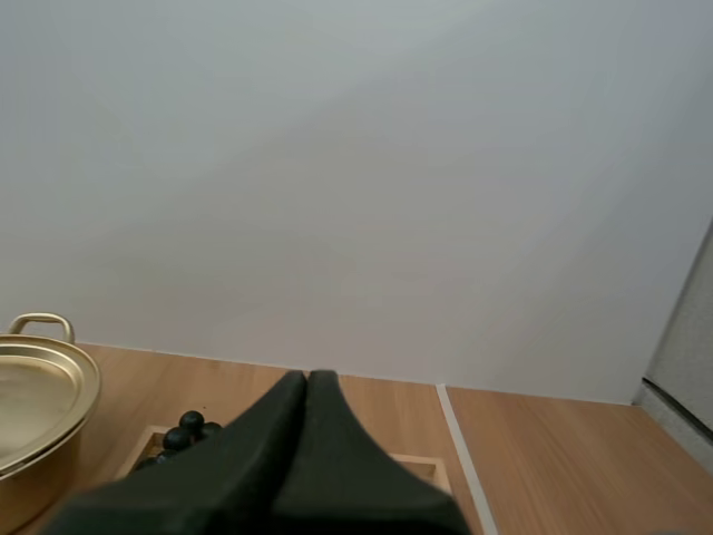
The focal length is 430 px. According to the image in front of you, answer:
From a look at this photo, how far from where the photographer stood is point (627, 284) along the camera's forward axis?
1.662 ft

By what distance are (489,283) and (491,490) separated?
21.8 cm

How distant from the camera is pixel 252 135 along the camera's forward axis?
435mm

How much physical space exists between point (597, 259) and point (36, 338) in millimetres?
574

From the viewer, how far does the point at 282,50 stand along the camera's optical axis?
1.341ft

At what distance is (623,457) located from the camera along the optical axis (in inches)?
18.15

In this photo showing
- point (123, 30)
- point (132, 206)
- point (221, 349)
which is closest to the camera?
point (123, 30)

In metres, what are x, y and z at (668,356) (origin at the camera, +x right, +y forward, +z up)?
(0.381, 0.525, -0.104)

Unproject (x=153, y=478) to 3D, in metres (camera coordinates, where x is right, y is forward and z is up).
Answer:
(-0.027, 0.055, -0.027)

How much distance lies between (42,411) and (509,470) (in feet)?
1.312

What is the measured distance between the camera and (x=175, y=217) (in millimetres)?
462

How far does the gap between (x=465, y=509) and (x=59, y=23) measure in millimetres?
567

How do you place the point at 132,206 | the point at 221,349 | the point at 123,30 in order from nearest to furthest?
the point at 123,30 → the point at 132,206 → the point at 221,349

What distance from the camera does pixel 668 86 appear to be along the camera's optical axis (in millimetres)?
432

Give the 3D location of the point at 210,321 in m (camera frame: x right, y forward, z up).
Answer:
(-0.175, 0.506, -0.059)

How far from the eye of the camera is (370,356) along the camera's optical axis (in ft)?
1.733

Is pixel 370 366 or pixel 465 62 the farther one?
pixel 370 366

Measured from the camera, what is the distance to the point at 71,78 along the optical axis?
41.0cm

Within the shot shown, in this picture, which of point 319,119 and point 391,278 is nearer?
point 319,119

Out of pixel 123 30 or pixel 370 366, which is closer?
pixel 123 30

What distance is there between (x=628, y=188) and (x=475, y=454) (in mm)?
329

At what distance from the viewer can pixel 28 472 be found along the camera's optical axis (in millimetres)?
274

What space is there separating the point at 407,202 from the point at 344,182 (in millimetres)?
70
